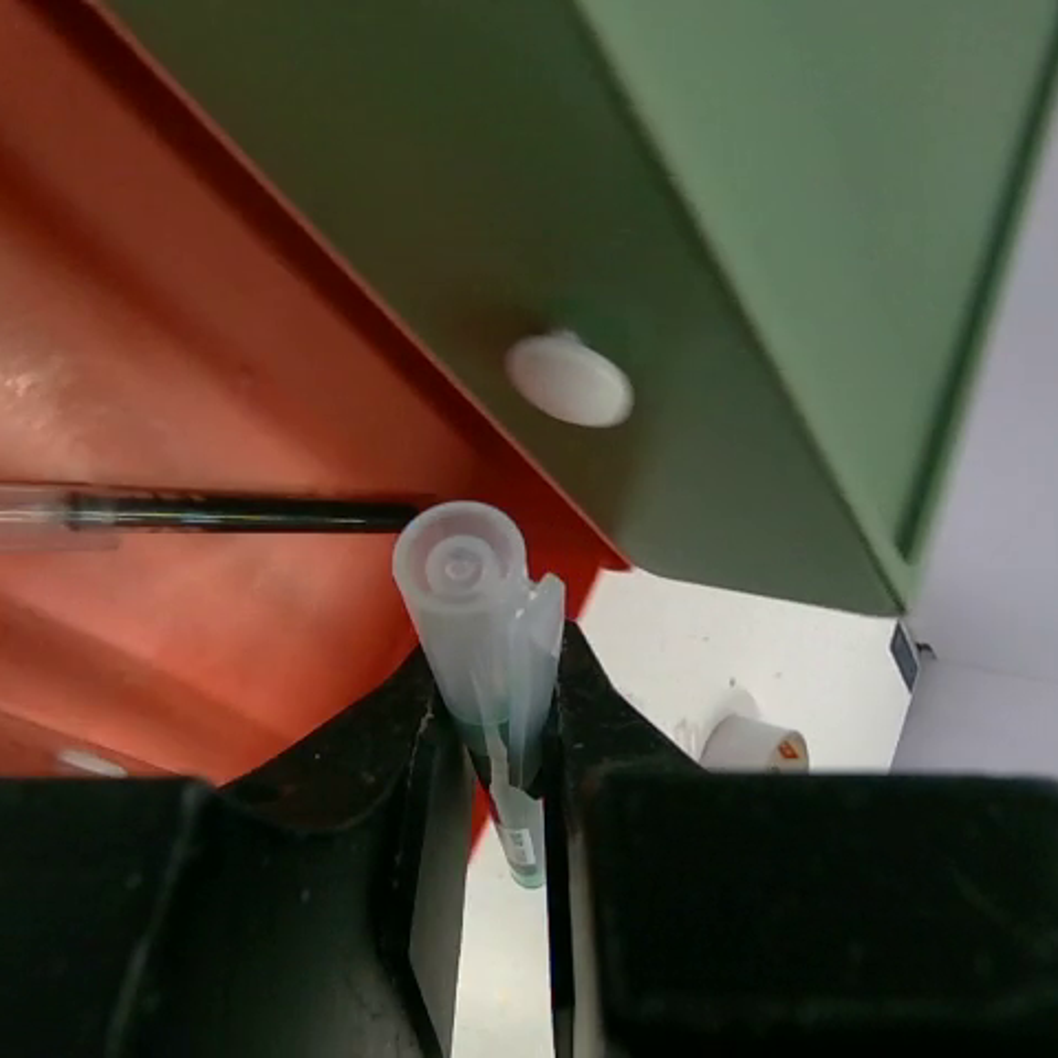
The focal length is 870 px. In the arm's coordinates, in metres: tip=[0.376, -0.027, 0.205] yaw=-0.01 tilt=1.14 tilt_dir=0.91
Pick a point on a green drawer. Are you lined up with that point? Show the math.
Green drawer: pixel (759, 197)
Spot straight below the gripper: (189, 583)
Error right in the image ≈ 0.004 m
Error up in the image ≈ 0.067 m
Image right, in the arm's axes = (cos(yaw), sin(yaw)) = (cos(-0.01), sin(-0.01)) = (1.000, -0.010)
Image up, in the arm's axes = (-sin(yaw), cos(yaw)) = (0.010, 1.000)
Move = error right × image right + error up × image up = 0.004 × (1.000, -0.010) + 0.067 × (0.010, 1.000) = (0.005, 0.067) m
New position = tip + move = (0.376, -0.027) + (0.005, 0.067) = (0.381, 0.040) m
Length of the move = √(0.005² + 0.067²) = 0.067 m
Lined up (within 0.02 m)? 0.067 ≥ 0.02, so no
